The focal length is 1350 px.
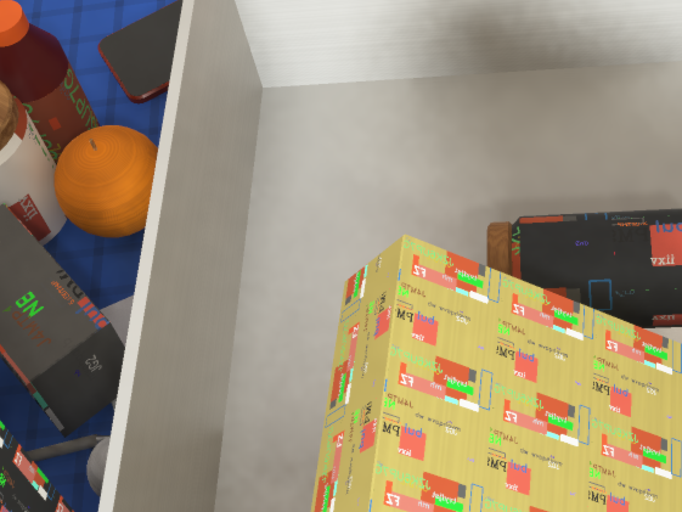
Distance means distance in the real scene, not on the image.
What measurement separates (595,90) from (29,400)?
1.445 feet

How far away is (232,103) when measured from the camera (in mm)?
911

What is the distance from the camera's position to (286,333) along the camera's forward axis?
34.68 inches

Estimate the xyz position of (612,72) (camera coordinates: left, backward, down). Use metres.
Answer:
(-0.193, -0.957, -0.131)

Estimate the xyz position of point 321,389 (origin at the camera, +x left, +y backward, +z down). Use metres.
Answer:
(0.012, -0.853, 0.084)

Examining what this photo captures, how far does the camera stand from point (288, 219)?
932mm

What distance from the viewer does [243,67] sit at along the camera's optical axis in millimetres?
947

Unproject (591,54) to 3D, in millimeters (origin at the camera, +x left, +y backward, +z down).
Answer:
(-177, -953, -143)

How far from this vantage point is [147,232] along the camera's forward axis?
0.733m

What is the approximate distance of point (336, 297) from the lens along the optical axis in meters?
0.890

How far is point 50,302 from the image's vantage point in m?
0.839

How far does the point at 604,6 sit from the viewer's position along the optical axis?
91.3cm

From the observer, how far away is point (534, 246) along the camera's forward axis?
80.3 cm
